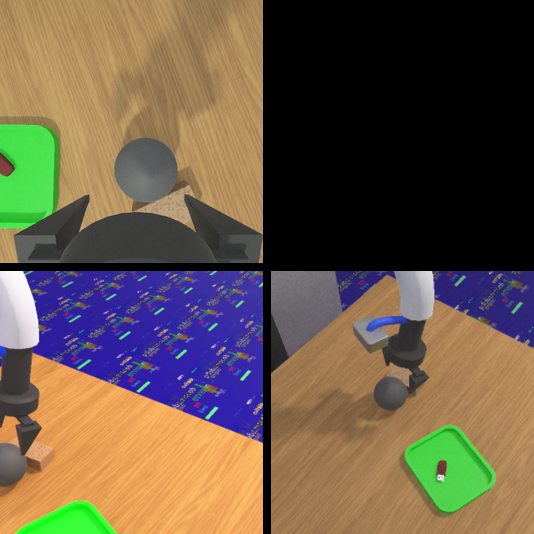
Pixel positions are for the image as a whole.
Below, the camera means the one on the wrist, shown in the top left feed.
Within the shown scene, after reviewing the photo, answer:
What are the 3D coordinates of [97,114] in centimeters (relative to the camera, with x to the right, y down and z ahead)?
(-4.6, -2.4, 24.1)

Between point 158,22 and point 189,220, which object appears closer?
point 189,220

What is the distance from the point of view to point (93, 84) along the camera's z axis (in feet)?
0.795

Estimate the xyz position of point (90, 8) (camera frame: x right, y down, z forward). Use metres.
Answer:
(-0.058, -0.174, 0.246)

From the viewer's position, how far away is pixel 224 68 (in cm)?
23.9

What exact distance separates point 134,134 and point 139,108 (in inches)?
1.43

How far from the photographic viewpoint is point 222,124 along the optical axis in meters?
0.236

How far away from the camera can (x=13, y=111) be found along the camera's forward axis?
0.244m

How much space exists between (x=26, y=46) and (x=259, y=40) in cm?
32.6

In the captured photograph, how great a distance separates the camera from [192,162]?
23.6 centimetres

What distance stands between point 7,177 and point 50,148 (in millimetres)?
77

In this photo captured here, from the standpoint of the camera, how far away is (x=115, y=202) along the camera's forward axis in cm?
23.6

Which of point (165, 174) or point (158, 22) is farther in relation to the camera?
point (158, 22)

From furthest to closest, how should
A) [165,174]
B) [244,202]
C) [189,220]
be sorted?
[244,202]
[189,220]
[165,174]

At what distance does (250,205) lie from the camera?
23.2 centimetres

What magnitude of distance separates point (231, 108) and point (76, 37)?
23.8 cm

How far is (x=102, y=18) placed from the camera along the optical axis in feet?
0.803
